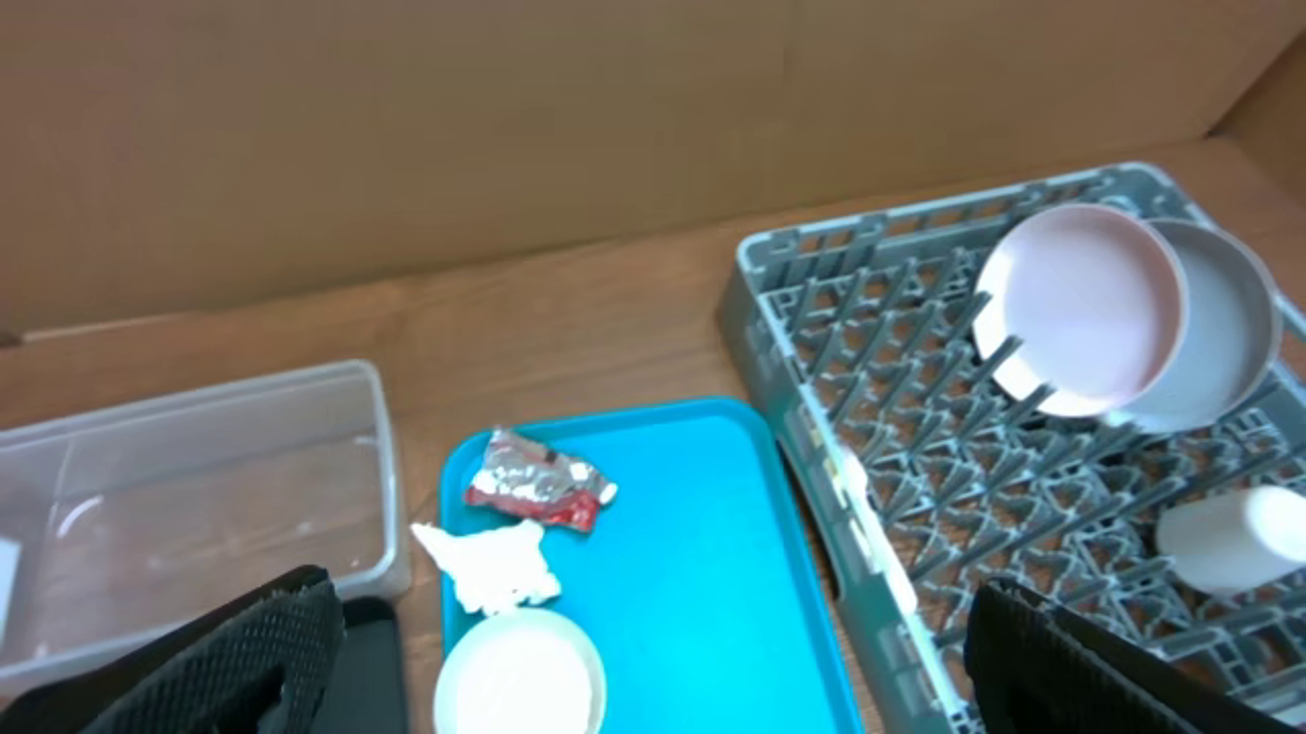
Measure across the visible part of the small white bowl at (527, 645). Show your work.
Actual size ~ 11.8 cm
Opposite edges: (441, 670), (603, 670)
Apparent size = 603 - 441 = 162 px
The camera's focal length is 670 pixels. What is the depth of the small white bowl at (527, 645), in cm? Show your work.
Depth = focal length * actual size / apparent size = 670 * 11.8 / 162 = 48.8 cm
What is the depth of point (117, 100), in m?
0.499
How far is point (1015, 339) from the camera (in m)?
0.613
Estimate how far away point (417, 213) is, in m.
0.657
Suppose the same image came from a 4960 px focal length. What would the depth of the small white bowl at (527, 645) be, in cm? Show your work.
Depth = focal length * actual size / apparent size = 4960 * 11.8 / 162 = 361.3 cm
